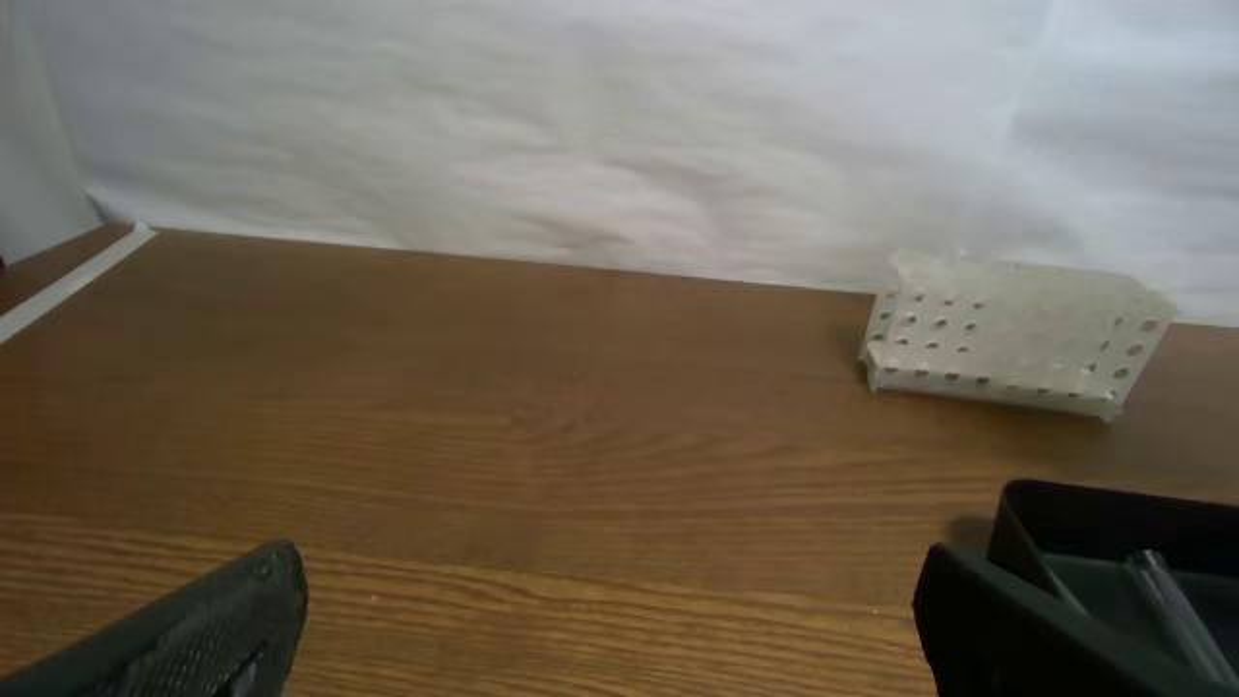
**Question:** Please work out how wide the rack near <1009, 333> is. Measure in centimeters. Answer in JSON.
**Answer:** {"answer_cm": 10.4}

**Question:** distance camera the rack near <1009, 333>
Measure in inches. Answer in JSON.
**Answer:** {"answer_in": 17.4}

